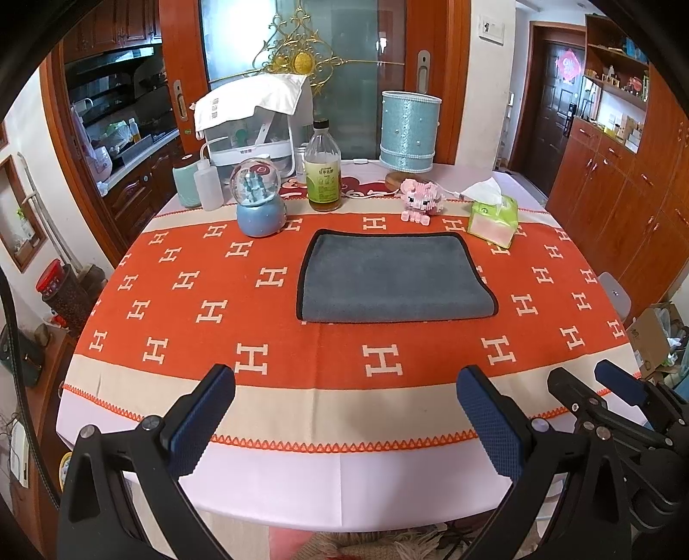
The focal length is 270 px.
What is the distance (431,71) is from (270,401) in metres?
0.90

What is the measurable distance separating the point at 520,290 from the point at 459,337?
17.7cm

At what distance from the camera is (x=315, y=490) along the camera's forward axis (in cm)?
22.7

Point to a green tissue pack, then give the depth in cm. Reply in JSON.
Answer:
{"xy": [492, 219], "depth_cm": 45.1}

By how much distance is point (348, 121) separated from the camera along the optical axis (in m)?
0.72

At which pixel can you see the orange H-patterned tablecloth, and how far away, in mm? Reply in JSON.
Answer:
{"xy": [215, 310], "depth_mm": 387}

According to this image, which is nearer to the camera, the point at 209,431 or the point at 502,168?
the point at 209,431

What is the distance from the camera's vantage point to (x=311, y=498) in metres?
0.22

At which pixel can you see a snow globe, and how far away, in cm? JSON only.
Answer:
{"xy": [258, 202], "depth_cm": 45.4}

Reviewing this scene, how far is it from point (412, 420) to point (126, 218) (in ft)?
5.54

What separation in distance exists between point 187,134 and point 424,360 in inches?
38.36

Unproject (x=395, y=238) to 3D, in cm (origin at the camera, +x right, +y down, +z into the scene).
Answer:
(9.6, -9.7, 47.4)

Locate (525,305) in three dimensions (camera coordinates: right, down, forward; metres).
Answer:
(0.315, 0.024, 0.379)

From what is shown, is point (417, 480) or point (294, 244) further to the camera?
point (294, 244)

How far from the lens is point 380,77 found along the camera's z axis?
603mm

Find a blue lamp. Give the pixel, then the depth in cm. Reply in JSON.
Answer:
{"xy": [409, 131], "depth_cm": 48.4}

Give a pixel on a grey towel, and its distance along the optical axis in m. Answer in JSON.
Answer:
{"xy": [393, 278], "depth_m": 0.407}

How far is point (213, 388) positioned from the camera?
9.0 cm

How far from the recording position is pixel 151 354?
0.33 m

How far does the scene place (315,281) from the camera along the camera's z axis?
1.289 feet

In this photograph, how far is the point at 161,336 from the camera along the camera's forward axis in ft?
1.16

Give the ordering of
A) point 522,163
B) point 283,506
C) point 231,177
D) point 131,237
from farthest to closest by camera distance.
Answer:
point 522,163 > point 131,237 > point 231,177 > point 283,506

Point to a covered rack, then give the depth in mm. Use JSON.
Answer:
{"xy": [254, 125], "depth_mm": 569}
